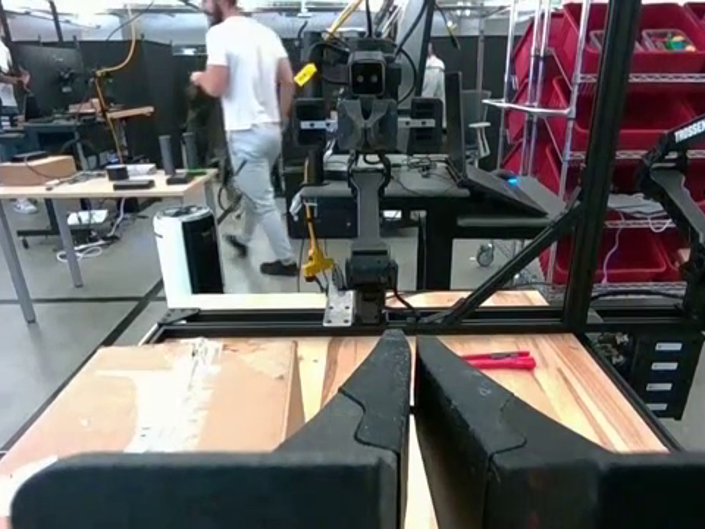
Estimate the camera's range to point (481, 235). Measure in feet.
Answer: The camera is 4.3 feet from point (481, 235).
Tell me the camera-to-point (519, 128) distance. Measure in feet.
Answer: Looks like 8.6 feet.
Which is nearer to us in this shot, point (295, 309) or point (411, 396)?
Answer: Point (411, 396) is closest.
